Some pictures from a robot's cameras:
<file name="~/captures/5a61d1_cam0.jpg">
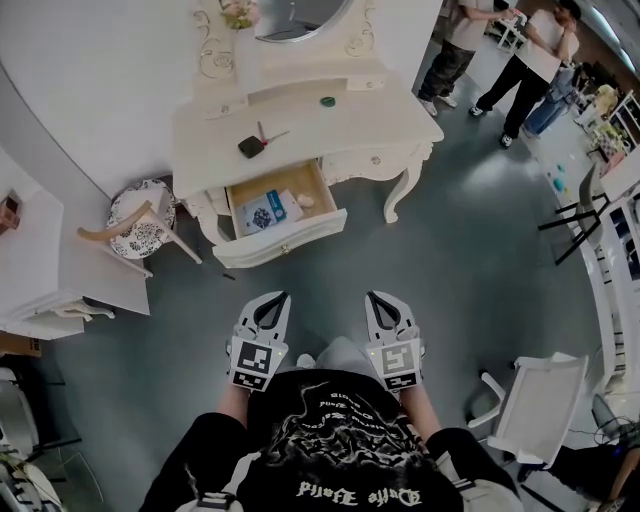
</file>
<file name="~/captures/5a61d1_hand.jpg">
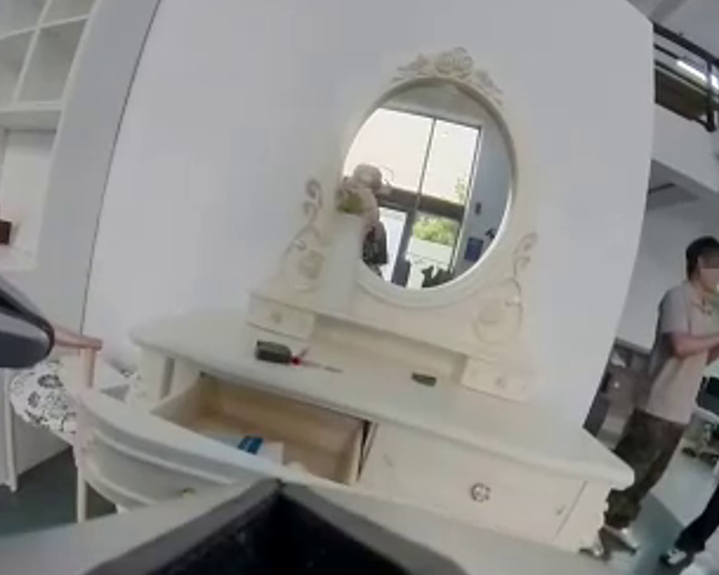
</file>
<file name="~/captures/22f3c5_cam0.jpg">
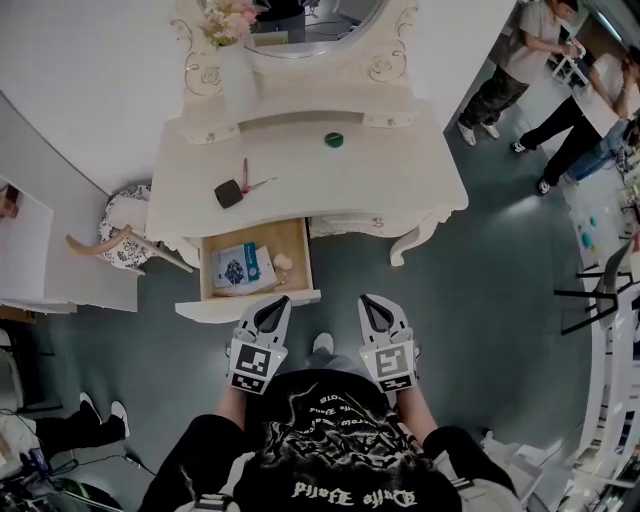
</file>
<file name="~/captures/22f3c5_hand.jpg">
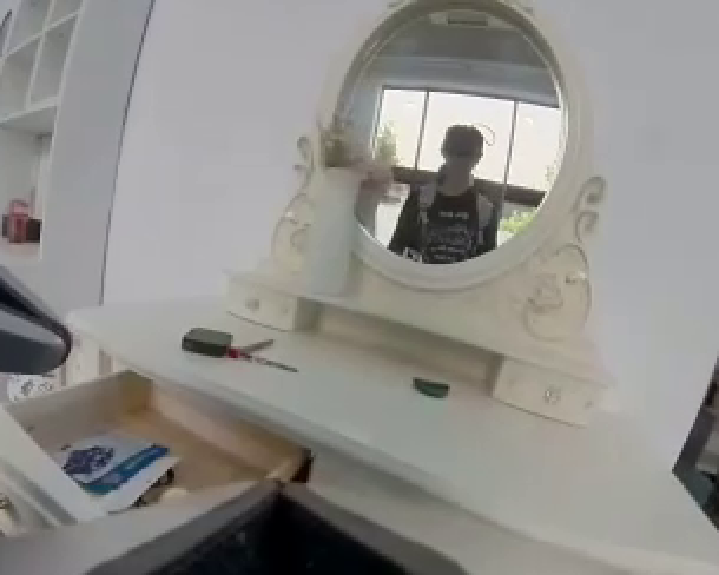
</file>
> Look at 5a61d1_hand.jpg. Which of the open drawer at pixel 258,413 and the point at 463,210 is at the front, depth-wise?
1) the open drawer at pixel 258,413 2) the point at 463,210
1) the open drawer at pixel 258,413
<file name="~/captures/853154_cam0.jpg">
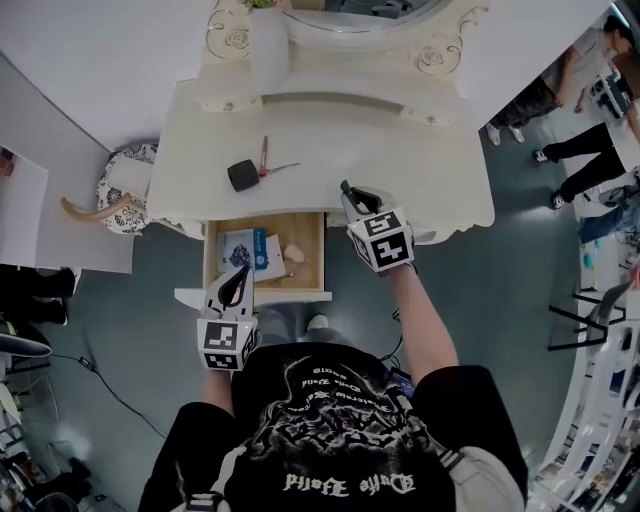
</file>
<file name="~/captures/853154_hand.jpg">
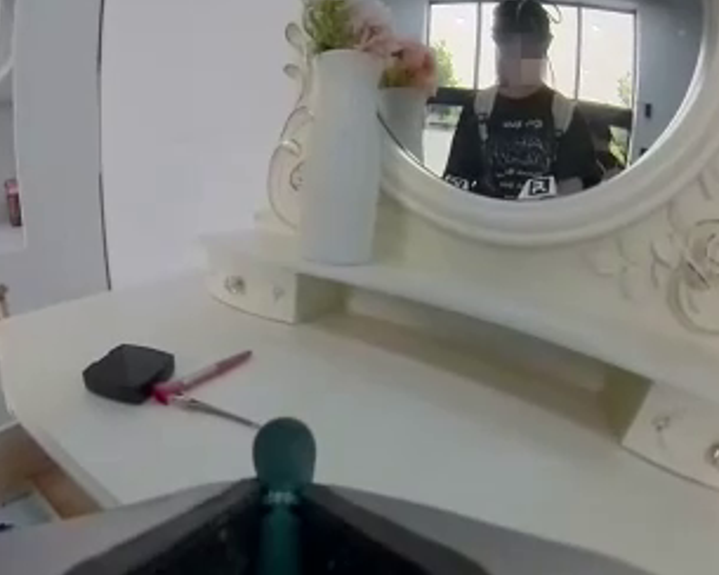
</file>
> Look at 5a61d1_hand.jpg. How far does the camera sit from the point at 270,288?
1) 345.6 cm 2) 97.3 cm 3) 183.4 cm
2) 97.3 cm
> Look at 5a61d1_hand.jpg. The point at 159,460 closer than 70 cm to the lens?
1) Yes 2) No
1) Yes
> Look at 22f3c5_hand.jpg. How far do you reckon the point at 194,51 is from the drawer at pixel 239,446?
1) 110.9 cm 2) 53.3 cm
1) 110.9 cm
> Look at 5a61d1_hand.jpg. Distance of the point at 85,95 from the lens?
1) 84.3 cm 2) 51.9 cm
1) 84.3 cm
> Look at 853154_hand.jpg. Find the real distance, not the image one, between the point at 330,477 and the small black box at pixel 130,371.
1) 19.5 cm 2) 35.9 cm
1) 19.5 cm
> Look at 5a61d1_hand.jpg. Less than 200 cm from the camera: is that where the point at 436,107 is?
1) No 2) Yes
2) Yes
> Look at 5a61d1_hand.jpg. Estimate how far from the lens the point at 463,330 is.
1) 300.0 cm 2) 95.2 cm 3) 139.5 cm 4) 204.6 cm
2) 95.2 cm
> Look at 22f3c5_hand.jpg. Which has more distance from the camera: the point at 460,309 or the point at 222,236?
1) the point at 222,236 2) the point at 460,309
1) the point at 222,236
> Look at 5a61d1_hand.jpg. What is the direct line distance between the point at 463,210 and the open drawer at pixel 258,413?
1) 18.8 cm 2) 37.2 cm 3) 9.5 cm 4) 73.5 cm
4) 73.5 cm
